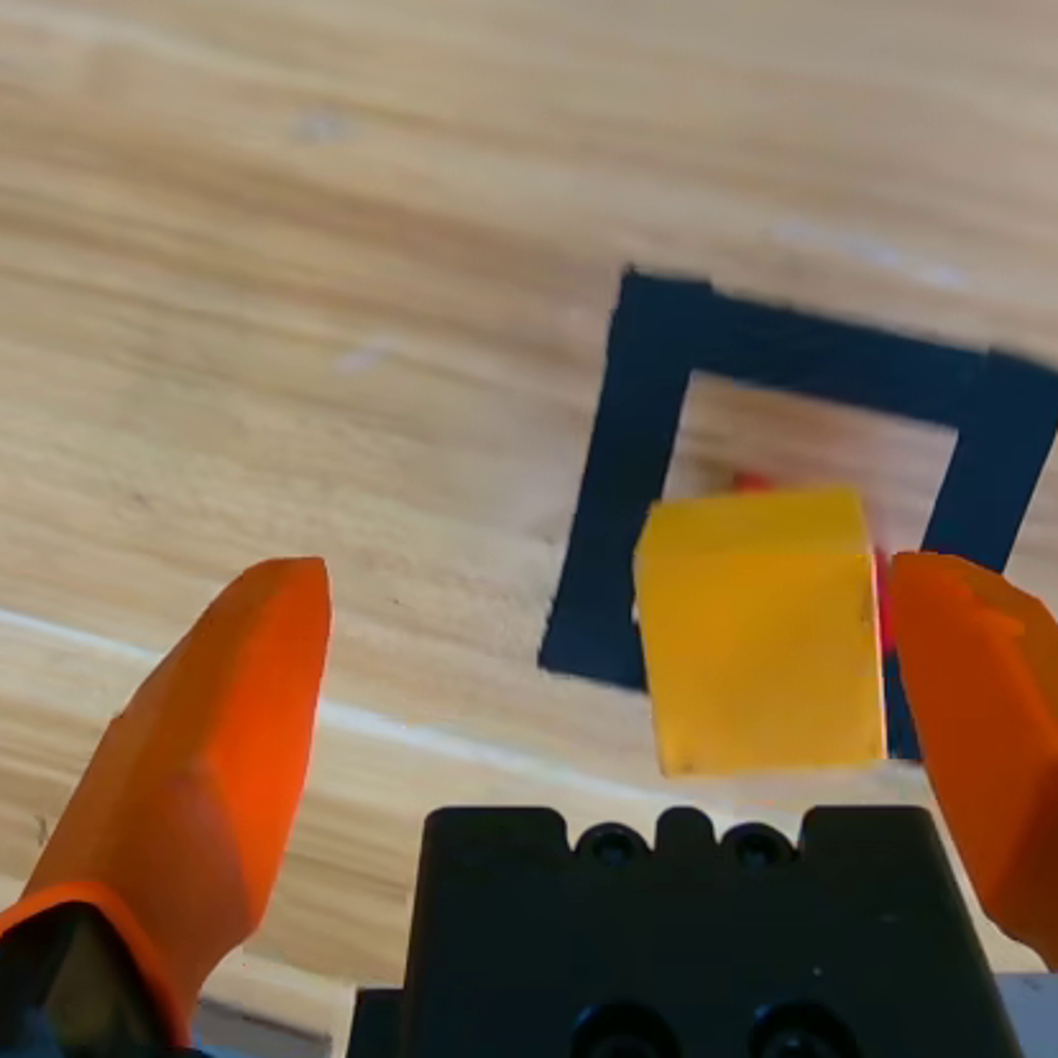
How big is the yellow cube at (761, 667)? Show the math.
Real size ≈ 5.1 cm
Edge pixels: (749, 493), (769, 768)
Size in the image = √((769 - 749)² + (768 - 493)²) = 276 px
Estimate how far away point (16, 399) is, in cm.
26.3
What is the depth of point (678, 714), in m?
0.171
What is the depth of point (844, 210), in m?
0.217
